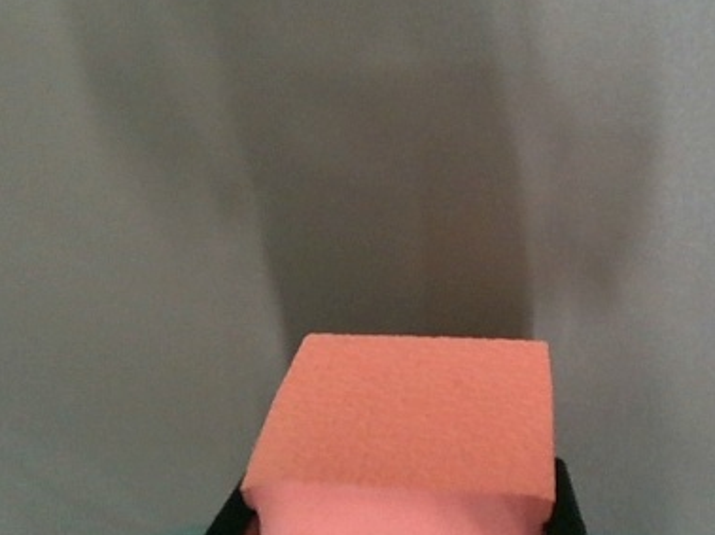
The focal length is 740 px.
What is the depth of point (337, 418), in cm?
14.9
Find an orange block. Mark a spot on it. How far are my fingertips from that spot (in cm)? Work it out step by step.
Where the fingertips would meet: pixel (410, 517), depth ≈ 16.4 cm
Orange block: pixel (415, 411), depth ≈ 15.3 cm
Ahead = object depth − fingertip depth = 15.3 − 16.4 = -1.1 cm
Right of the fingertips ≈ 0.2 cm
Down from the fingertips ≈ -2.7 cm
Distance = √(ahead² + right² + down²) = √((-1.1)² + 0.2² + (-2.7)²) = 2.9 cm
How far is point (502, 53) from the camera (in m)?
0.17
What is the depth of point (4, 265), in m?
0.23
